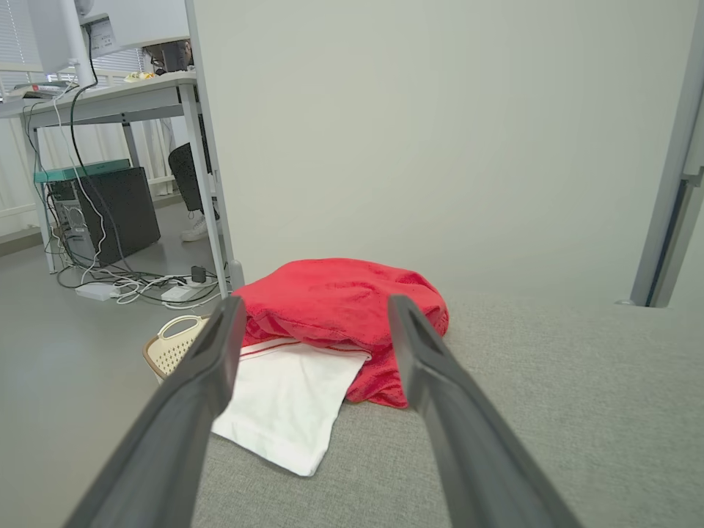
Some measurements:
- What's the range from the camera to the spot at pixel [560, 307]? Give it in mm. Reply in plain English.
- The depth of the spot at pixel [560, 307] is 455 millimeters.
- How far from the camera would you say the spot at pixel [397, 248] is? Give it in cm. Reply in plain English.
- The distance between the lens and the spot at pixel [397, 248] is 87.0 centimeters.
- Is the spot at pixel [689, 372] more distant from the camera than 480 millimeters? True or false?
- False
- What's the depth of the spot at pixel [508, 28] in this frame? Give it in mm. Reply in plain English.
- From where the picture was taken, the spot at pixel [508, 28] is about 665 millimeters away.
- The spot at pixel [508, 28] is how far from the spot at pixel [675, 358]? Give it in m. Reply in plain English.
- The straight-line distance between the spot at pixel [675, 358] and the spot at pixel [508, 28] is 0.604 meters.
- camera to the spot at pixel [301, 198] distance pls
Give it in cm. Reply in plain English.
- The spot at pixel [301, 198] is at a depth of 89.7 centimeters.
